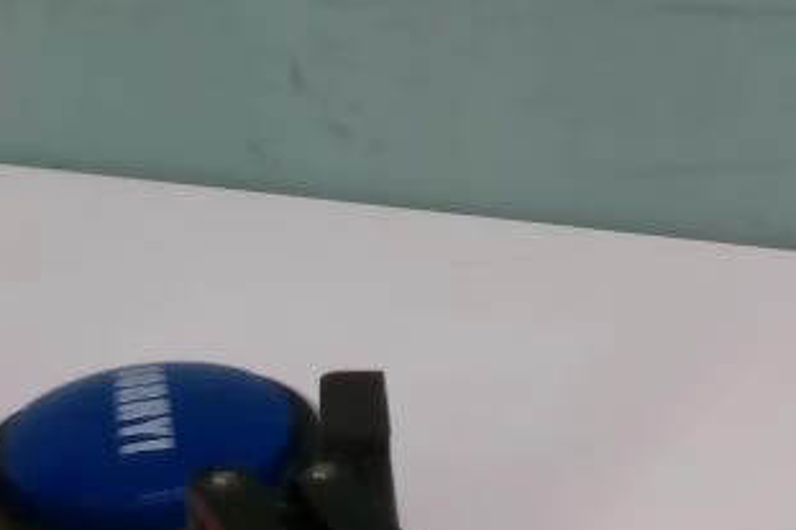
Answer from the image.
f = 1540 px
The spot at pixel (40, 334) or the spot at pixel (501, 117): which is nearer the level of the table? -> It's the spot at pixel (40, 334).
